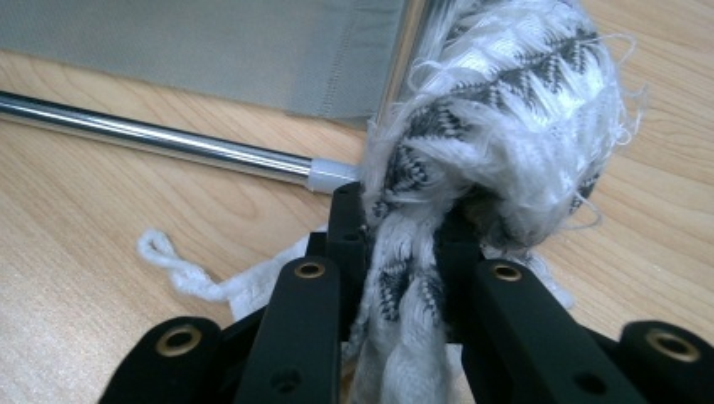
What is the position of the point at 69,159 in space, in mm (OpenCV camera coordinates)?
(-96, -15, 122)

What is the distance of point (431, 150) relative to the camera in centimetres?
7.4

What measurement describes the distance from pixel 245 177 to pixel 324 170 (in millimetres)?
29

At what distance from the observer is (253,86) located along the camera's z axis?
0.148m

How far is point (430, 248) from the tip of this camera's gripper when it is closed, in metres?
0.034

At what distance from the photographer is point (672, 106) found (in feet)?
0.574

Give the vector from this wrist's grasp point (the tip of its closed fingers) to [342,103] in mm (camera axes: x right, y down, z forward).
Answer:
(-14, -49, 37)

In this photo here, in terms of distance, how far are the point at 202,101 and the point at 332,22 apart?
75 mm

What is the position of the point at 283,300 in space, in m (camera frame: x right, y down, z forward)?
(-0.013, 0.017, 0.064)

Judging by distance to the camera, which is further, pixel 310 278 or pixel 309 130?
pixel 309 130

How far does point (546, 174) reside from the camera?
0.237ft

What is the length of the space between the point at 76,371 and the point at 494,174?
0.113 meters

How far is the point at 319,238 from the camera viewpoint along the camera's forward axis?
0.088 meters

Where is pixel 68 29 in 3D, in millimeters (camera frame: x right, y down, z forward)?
(-119, -72, 150)

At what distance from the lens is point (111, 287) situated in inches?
4.11

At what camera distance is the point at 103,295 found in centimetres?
10.3

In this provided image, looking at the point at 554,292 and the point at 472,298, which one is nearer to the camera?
the point at 472,298

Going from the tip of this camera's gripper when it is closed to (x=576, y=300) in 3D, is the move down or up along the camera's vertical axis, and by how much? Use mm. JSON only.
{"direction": "down", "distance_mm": 24}

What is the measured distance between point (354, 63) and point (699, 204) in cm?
15.4

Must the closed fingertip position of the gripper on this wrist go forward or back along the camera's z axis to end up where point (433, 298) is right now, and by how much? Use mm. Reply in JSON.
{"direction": "back", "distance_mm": 37}

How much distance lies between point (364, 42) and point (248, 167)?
0.285 ft

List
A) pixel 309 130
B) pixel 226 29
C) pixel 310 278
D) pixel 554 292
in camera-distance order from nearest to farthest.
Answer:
pixel 310 278 < pixel 554 292 < pixel 309 130 < pixel 226 29

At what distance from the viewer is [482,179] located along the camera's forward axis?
0.075 m

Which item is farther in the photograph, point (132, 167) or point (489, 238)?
point (132, 167)

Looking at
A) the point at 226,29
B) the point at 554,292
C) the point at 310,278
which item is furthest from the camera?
the point at 226,29

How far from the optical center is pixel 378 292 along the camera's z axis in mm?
79
